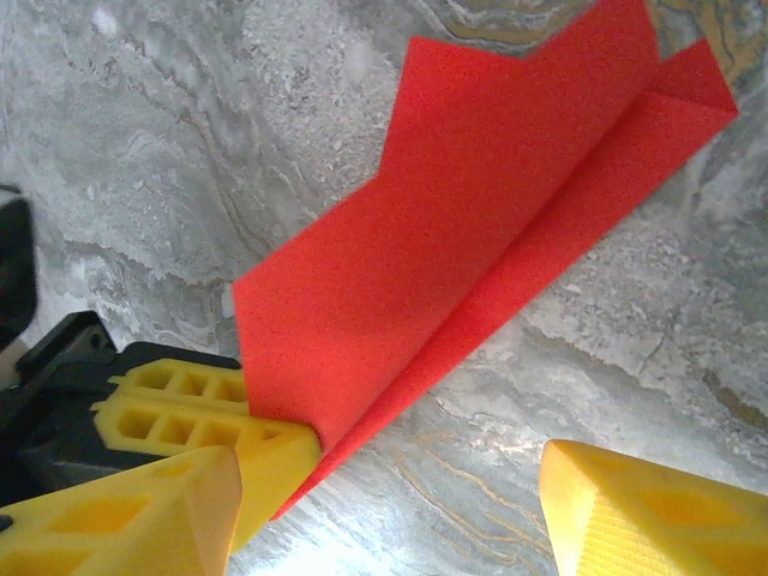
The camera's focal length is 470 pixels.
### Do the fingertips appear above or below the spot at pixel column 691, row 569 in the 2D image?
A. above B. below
A

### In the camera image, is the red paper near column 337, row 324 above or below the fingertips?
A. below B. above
B

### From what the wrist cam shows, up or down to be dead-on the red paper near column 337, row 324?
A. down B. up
B

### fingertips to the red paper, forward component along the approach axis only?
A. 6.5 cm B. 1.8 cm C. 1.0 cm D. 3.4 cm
D

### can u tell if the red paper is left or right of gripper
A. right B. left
B

